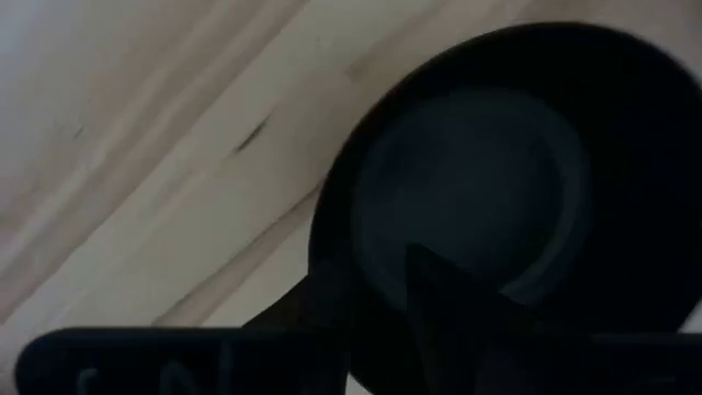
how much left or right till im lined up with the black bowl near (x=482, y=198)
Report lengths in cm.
5.3 centimetres right
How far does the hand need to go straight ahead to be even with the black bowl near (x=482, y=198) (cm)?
~6.8 centimetres
